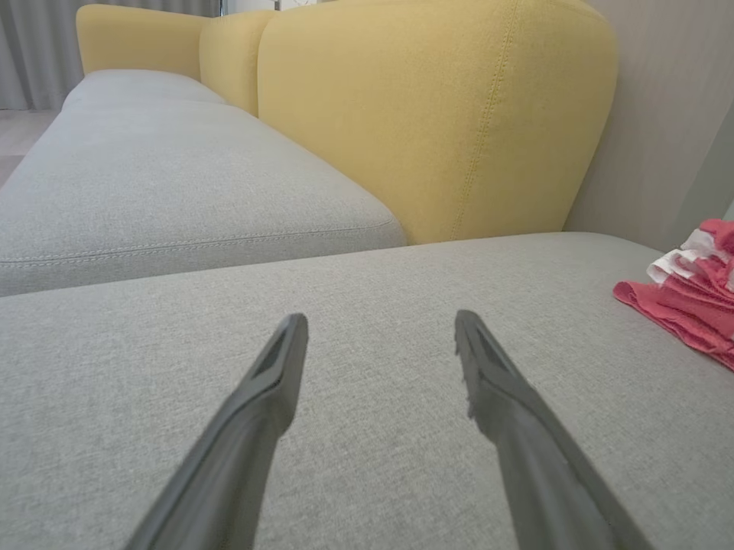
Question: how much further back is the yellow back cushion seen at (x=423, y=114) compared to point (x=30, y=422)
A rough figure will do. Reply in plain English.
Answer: The yellow back cushion seen at (x=423, y=114) is more remote from the camera than point (x=30, y=422) by 435 mm.

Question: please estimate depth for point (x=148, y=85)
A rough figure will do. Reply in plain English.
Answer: Looking through the camera, point (x=148, y=85) is about 1501 mm away.

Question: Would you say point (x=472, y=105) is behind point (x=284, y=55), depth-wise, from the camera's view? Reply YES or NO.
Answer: NO.

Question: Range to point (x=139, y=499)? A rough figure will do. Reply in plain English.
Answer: The depth of point (x=139, y=499) is 140 mm.

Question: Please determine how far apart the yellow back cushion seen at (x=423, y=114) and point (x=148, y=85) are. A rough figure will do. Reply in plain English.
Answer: The actual distance between the yellow back cushion seen at (x=423, y=114) and point (x=148, y=85) is close to 1401 mm.

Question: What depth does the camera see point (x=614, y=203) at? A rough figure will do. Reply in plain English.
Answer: Point (x=614, y=203) has a depth from the camera of 654 mm.

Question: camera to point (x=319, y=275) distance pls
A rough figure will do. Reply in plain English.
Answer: Along the camera's viewing axis, point (x=319, y=275) is 325 mm out.

